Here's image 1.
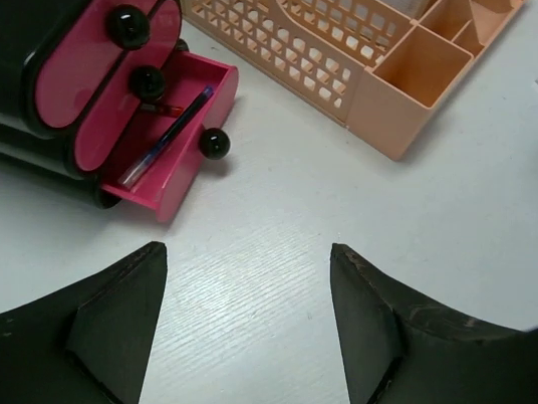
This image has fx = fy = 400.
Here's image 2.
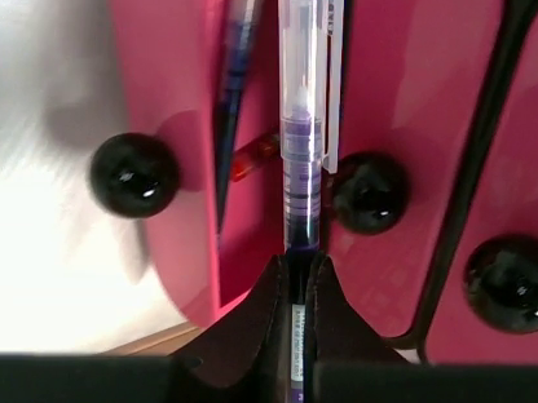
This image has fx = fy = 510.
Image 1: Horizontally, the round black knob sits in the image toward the left.
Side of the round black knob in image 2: left.
